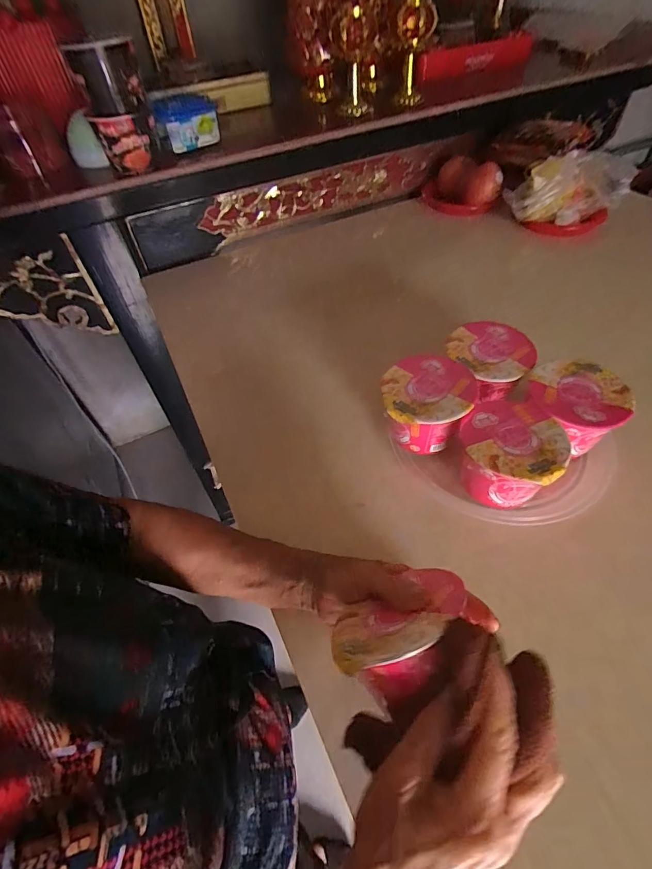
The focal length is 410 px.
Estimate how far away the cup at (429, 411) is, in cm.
44.9
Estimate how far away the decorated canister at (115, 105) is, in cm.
59.4
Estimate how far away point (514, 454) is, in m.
0.378
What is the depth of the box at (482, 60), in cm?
90.8
